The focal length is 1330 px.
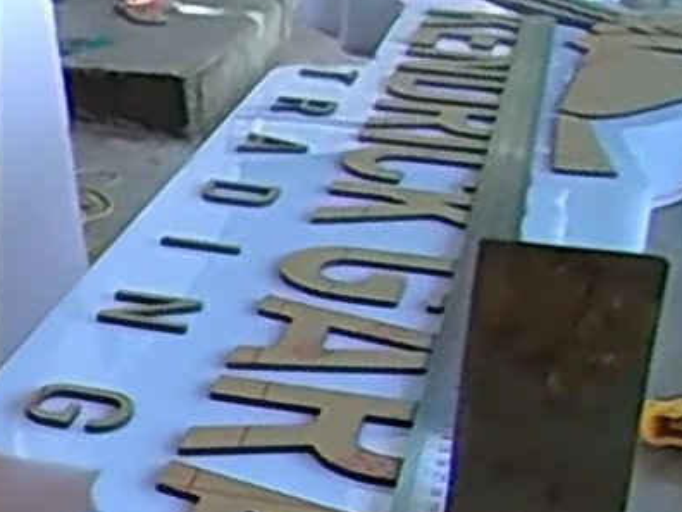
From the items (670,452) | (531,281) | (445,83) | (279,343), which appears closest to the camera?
(531,281)

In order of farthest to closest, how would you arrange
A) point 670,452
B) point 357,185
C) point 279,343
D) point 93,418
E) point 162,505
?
point 357,185, point 670,452, point 279,343, point 93,418, point 162,505

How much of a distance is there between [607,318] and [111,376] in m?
0.38

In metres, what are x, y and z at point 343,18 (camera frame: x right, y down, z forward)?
(0.002, -0.241, 1.367)

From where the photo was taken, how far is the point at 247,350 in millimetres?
567

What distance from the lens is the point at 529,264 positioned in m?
0.18

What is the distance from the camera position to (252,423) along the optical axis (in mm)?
513

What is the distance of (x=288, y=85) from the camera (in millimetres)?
984

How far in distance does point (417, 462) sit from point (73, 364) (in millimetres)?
152

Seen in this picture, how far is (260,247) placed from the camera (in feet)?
2.24

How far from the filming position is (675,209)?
0.97 meters

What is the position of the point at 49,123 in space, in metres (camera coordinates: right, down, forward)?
(-0.522, -0.237, 2.373)

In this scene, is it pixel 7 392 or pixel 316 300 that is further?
pixel 316 300

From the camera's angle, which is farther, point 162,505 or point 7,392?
point 7,392

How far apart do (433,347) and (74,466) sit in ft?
0.58

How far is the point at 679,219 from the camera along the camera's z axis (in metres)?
0.96

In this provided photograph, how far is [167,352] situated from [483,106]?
1.559ft

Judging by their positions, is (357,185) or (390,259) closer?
(390,259)

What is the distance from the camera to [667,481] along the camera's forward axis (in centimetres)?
61.6

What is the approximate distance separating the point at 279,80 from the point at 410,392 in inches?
18.97

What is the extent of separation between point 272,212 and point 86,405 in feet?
0.80

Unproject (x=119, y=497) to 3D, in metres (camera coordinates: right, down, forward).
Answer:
(-0.077, 0.084, 0.459)

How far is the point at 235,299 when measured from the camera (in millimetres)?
620
